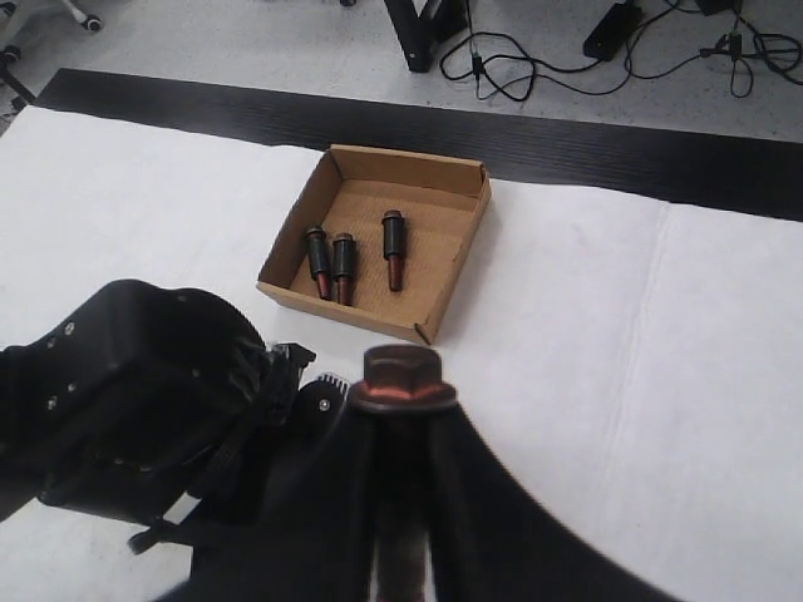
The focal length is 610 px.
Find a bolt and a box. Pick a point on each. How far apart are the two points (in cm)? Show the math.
Bolt: pixel (402, 380), depth ≈ 10.9 cm
Box: pixel (433, 208), depth ≈ 54.9 cm
Offset in the image plane ≈ 8.0 cm
Depth offset = 54.9 − 10.9 = 44.0 cm
Straight-line distance = √(offset in the image plane² + depth offset²) = √(8.0² + 44.0²) = 44.7 cm
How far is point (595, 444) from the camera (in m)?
0.413
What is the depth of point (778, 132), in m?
1.285
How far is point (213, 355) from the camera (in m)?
0.236
